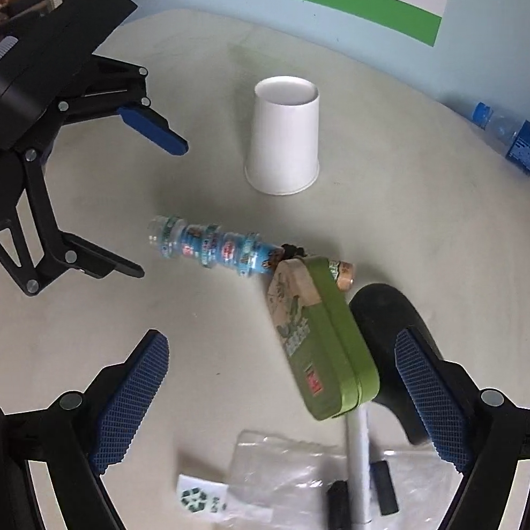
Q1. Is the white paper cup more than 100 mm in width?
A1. No.

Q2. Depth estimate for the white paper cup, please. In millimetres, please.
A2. Roughly 266 mm.

